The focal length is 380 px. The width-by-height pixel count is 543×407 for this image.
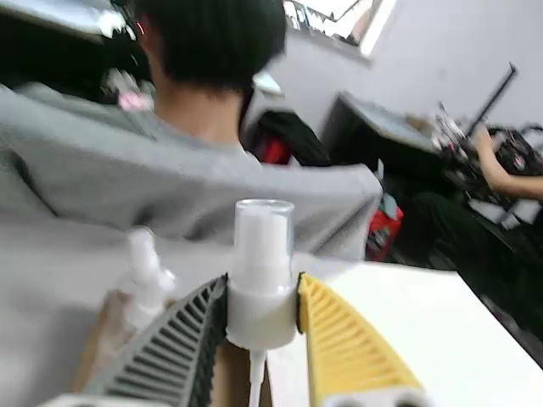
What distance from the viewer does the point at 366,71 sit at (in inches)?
96.04

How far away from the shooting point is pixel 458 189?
6.136 ft

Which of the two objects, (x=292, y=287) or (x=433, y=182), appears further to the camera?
(x=433, y=182)

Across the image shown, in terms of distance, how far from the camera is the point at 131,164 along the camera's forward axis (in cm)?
34.4

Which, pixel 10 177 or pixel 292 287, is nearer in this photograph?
pixel 292 287

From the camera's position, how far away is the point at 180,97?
1.547 feet

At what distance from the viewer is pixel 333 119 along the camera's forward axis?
8.394ft

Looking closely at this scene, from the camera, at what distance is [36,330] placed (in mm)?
365

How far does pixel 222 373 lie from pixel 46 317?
0.184 metres

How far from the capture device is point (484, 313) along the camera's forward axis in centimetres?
70.0

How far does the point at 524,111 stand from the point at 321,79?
151.8cm

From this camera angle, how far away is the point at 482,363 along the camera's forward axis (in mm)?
571

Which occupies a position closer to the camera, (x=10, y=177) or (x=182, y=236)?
(x=10, y=177)

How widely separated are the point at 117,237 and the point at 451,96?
265.4 cm

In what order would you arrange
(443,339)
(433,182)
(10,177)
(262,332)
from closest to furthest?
1. (262,332)
2. (10,177)
3. (443,339)
4. (433,182)

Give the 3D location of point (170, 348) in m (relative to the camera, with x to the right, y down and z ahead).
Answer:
(-0.024, 0.034, 0.091)

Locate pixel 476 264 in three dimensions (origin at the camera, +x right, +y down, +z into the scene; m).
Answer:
(0.837, 0.250, 1.582)

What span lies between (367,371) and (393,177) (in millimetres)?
2209

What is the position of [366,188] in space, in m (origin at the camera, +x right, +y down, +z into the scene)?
(0.122, -0.020, 0.502)

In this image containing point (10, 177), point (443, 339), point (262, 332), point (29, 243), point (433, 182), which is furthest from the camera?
point (433, 182)

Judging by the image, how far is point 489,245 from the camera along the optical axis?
5.049 feet

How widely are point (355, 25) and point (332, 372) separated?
99.57 inches

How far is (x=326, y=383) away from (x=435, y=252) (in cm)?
182.7
